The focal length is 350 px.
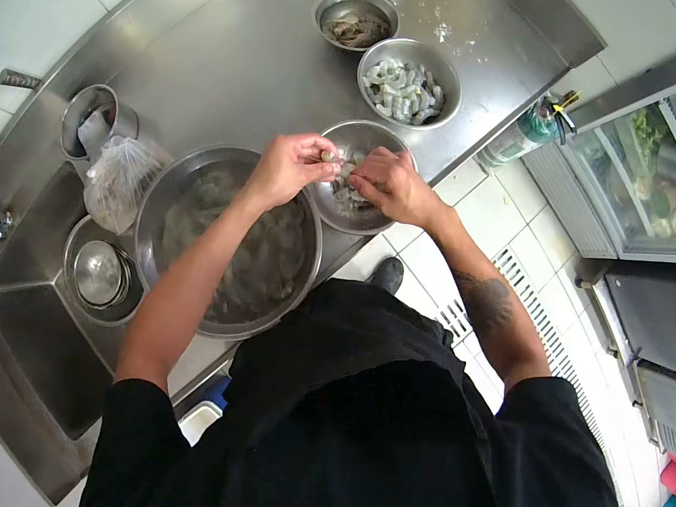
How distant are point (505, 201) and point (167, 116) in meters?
1.437

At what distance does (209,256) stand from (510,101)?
696mm

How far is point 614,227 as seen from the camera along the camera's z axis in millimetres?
1189

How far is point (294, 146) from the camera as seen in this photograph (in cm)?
40.8

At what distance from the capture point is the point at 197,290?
0.374 metres

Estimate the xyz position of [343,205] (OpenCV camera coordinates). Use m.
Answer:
(0.010, -0.086, 0.622)

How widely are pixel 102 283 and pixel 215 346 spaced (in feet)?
1.634

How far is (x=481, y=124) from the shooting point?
65.7cm

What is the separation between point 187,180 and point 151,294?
0.852ft

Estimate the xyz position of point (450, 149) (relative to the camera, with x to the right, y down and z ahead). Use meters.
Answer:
(0.229, -0.212, 0.662)

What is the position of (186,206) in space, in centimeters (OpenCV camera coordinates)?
(-26.1, -8.3, 56.1)

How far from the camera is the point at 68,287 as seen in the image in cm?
84.1

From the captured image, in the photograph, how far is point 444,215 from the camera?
17.25 inches

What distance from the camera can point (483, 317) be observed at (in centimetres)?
41.8

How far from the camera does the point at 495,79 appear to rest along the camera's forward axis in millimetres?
655

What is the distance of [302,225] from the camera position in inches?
22.41

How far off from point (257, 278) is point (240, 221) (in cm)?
19.8
